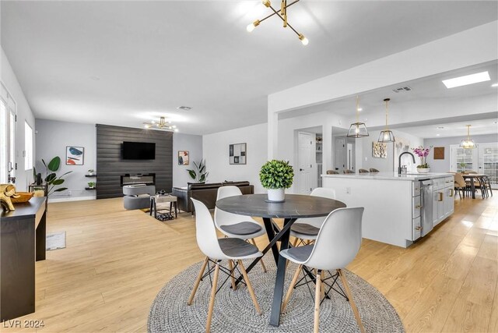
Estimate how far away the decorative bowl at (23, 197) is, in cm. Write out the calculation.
Edge pixels: (10, 196), (33, 196)
Real size ≈ 19.9 cm
Size in pixels = 33 − 10 = 23 px
Focal length ≈ 230 px
Depth = focal length × real size ÷ size in pixels = 230 × 19.9 ÷ 23 = 199.0 cm
